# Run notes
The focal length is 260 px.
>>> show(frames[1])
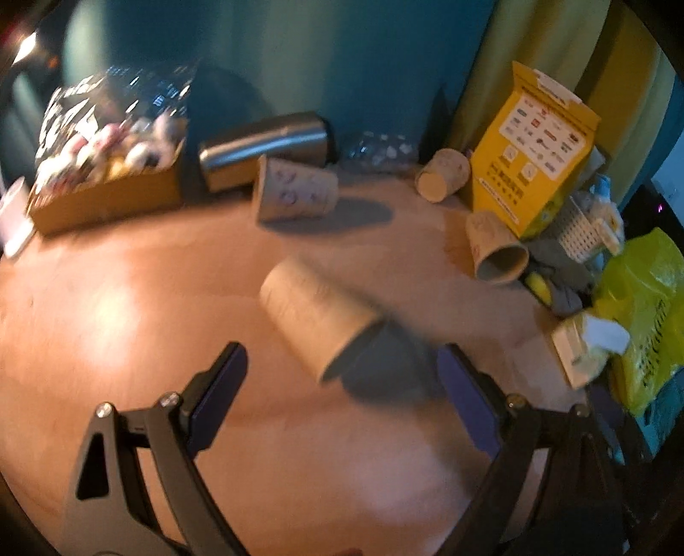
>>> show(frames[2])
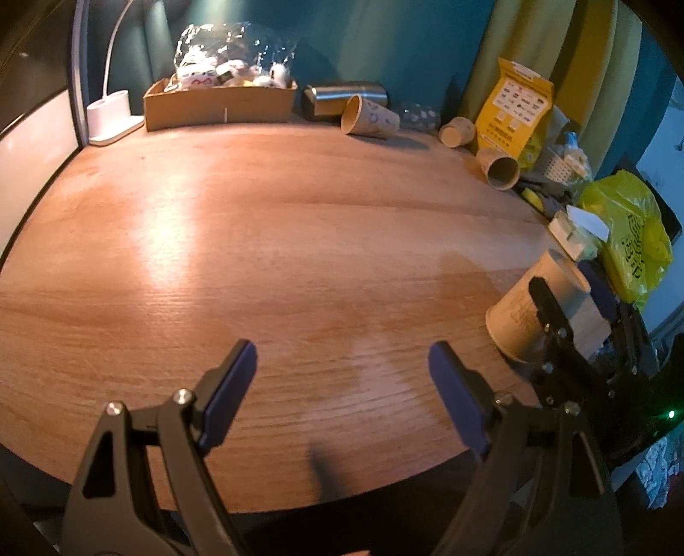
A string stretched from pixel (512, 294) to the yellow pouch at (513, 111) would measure 18.8 in.
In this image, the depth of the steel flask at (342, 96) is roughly 15.0 in.
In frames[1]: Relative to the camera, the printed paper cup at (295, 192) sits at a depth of 9.9 in.
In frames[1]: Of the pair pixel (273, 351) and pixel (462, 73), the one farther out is pixel (462, 73).
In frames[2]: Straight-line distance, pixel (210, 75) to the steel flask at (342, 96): 8.9 in.
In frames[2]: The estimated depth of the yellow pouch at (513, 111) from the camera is 15.2 in.
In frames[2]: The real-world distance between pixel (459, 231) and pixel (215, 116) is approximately 15.8 in.
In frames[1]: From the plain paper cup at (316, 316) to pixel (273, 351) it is 2.7 in.
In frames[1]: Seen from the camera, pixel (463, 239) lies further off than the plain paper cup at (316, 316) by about 7.0 in.
